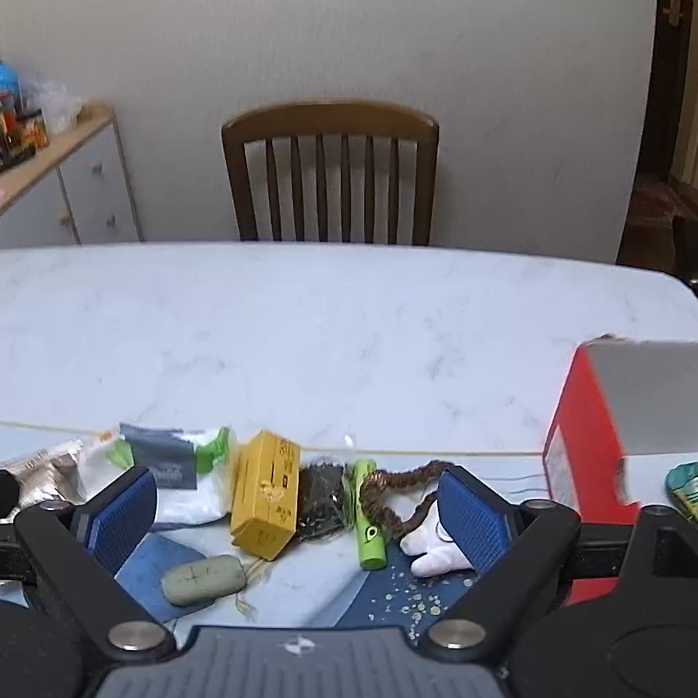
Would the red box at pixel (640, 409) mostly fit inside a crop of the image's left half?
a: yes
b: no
b
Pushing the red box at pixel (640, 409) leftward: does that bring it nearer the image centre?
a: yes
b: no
a
